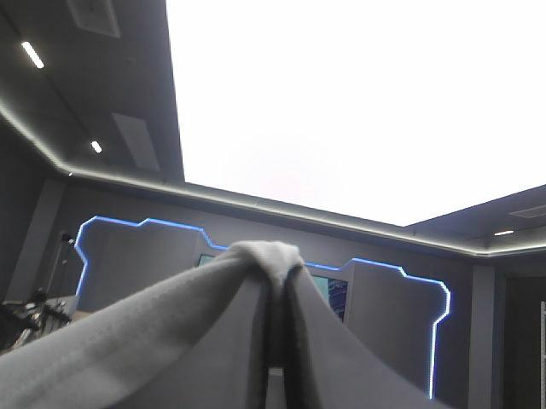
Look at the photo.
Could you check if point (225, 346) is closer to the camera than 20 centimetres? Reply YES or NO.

YES

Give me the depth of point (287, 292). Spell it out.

ten centimetres

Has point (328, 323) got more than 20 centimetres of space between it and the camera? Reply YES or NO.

NO

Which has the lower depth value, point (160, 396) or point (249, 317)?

point (160, 396)

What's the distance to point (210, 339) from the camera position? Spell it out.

eight centimetres

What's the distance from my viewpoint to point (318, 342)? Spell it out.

eight centimetres

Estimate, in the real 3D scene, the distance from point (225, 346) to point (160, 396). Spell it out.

two centimetres

